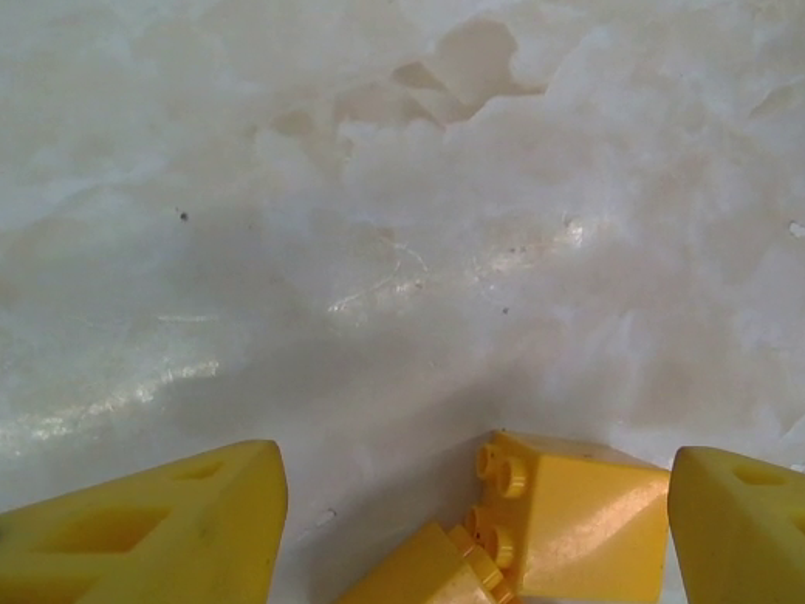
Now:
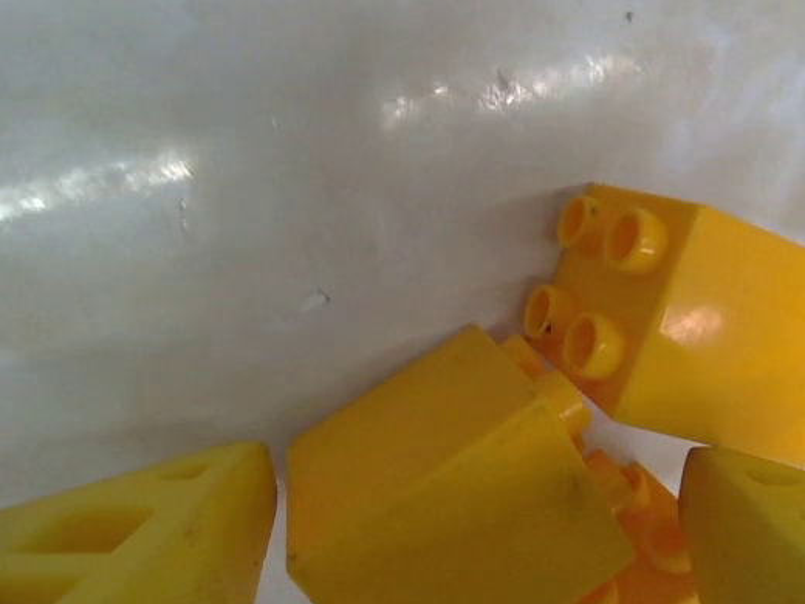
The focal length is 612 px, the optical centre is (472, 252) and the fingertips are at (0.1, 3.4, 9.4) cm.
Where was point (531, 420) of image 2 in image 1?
[463, 580]
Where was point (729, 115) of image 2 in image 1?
[582, 357]
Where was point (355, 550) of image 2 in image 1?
out of view
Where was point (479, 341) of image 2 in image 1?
[435, 531]
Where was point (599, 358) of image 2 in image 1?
[502, 555]
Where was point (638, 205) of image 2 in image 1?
[511, 454]
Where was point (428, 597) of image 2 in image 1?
out of view
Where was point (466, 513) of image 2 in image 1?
out of view
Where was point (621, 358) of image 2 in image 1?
[514, 554]
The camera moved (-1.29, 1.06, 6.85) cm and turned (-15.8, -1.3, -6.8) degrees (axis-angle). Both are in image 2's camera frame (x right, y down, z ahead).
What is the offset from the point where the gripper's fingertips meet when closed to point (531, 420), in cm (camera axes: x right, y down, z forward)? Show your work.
Same point in image 1: (463, 580)
Lens distortion: small
Without the rotation = (463, 580) rotated by (15.8, 1.3, 6.8) degrees = (452, 384)
Parallax in x = 452 − 531 = -79 px
Pixels from centre = 452 − 472 = -20 px
Depth = (focal length × move right − pixels from centre × move ahead) / parallax = (612 × (-1.29) − (-20) × 6.85) / (-79) = (-789.48 − (-137)) / (-79) = -652.48 / (-79) = 8.3 cm
Right of the camera = (x − centre x) × depth / focal length = (531 − 472) × 8.3 / 612 = 0.8 cm
Down from the camera = (y − centre y) × depth / focal length = (420 − 252) × 8.3 / 612 = 2.3 cm
From the fingertips = (right, down, depth) − fingertips = (0.8, 2.3, 8.3) − (0.1, 3.4, 9.4) = (0.7, -1.1, -1.1) cm
Between the fingers? maybe
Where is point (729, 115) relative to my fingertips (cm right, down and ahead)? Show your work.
Same point in image 1: (582, 357)
Lens distortion: small
Without the rotation = (582, 357) rotated by (15.8, 1.3, 6.8) degrees = (592, 200)
Parallax in x = 592 − 729 = -137 px
Pixels from centre = 592 − 472 = 120 px
Depth = (focal length × move right − pixels from centre × move ahead) / parallax = (612 × (-1.29) − 120 × 6.85) / (-137) = (-789.48 − 822) / (-137) = -1611.48 / (-137) = 11.8 cm
Right of the camera = (x − centre x) × depth / focal length = (729 − 472) × 11.8 / 612 = 5.0 cm
Down from the camera = (y − centre y) × depth / focal length = (115 − 252) × 11.8 / 612 = -2.6 cm
From the fingertips = (right, down, depth) − fingertips = (5.0, -2.6, 11.8) − (0.1, 3.4, 9.4) = (4.9, -6.0, 2.4) cm
Between the fingers? no
